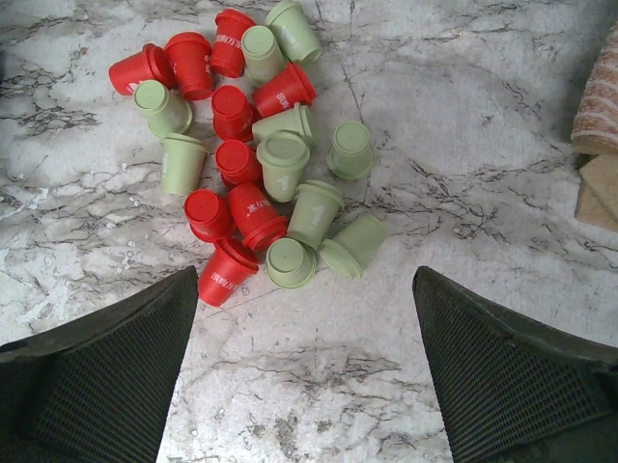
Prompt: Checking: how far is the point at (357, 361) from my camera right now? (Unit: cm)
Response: Somewhere near 27.4 centimetres.

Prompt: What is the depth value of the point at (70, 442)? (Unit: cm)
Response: Estimated at 7.2 centimetres.

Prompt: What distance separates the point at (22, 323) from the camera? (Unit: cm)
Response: Looks like 28.7 centimetres.

